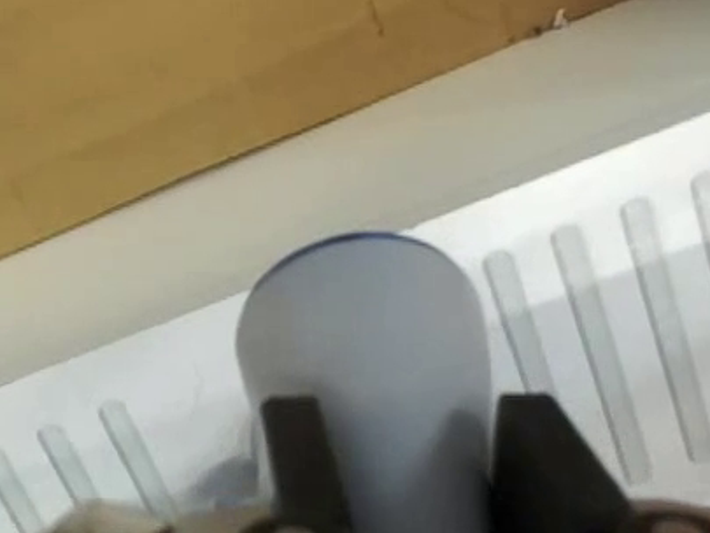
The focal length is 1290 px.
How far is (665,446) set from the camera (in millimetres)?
372

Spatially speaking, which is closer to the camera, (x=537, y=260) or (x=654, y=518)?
(x=654, y=518)

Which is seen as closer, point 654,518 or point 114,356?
point 654,518

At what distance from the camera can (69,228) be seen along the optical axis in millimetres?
434

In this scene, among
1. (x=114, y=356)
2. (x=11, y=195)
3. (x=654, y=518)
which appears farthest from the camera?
(x=11, y=195)

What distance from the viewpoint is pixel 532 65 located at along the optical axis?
0.413m

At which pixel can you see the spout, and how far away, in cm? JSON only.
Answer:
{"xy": [376, 328], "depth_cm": 17.8}

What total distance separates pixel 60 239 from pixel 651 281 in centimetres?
19.4

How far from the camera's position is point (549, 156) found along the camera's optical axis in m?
0.348

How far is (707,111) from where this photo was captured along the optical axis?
337 mm

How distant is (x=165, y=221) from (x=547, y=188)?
131 mm

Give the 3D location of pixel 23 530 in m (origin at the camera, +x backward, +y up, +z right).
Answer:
(-0.357, -0.076, -0.095)

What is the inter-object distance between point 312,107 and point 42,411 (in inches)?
5.65

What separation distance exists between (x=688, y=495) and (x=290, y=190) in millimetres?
146

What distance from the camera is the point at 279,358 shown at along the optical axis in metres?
0.180

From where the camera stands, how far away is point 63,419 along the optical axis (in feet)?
1.134

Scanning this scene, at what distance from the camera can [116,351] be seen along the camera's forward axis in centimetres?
34.1

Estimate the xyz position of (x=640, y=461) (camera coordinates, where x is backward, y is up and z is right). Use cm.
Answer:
(-37.3, -5.6, 8.0)
